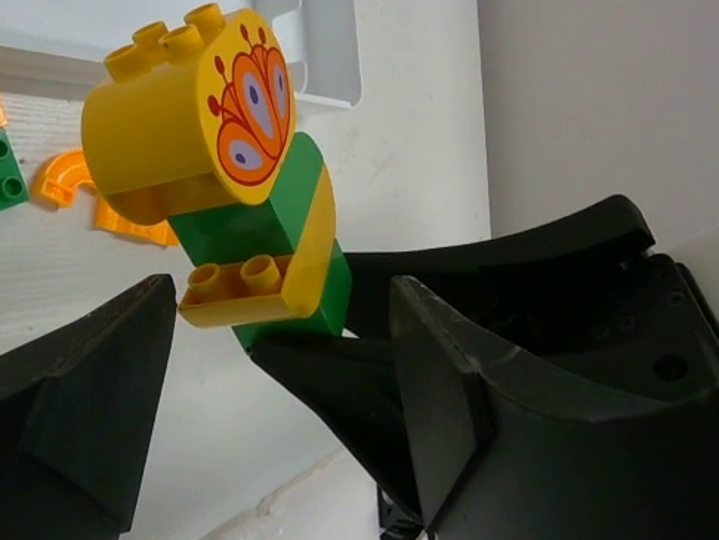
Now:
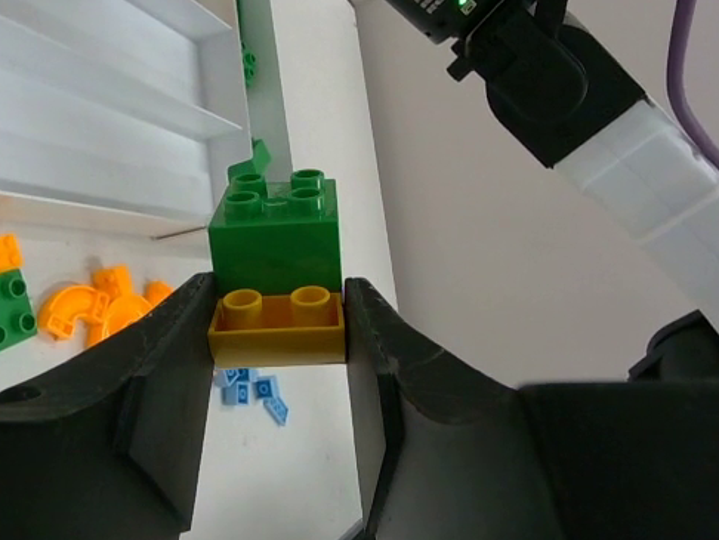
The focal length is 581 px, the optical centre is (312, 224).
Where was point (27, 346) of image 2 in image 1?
[15, 213]
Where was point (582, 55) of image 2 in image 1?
moved
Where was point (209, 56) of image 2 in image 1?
out of view
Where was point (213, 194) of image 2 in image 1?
hidden
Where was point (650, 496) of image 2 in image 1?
on the gripper
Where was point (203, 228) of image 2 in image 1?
hidden
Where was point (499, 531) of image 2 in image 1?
on the gripper
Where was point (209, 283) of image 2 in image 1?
on the gripper
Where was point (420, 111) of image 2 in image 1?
out of view
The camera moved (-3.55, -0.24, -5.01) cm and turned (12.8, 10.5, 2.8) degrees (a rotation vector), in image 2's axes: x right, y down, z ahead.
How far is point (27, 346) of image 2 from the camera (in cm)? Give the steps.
Match in image 1: (15, 213)
Lens distortion: small
Corrected for the turn = (15, 213) rotated by (-12.8, -10.5, -2.8) degrees = (-142, 372)
Disparity in x = -142 - 27 = -169 px
Pixels from centre = -142 - 312 = -454 px
Depth = (focal length × move right - pixels from centre × move ahead) / disparity = (581 × (-3.55) - (-454) × (-5.01)) / (-169) = (-2062.55 - 2274.54) / (-169) = -4337.09 / (-169) = 25.7 cm
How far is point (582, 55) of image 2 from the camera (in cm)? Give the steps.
Match in image 1: it moved, so can't triangulate
Depth ≈ 27.4 cm
